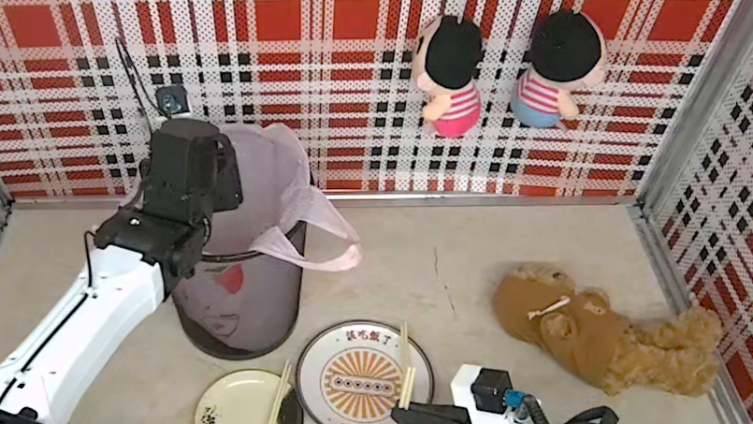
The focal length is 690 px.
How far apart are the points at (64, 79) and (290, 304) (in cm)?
50.6
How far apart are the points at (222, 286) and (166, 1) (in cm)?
43.1
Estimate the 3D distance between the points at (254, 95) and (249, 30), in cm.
12.1
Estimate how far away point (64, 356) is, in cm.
51.4
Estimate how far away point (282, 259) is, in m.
0.800
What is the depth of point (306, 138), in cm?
120.9
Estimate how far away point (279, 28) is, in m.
1.024
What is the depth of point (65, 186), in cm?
127.1
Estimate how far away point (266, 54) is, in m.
1.063
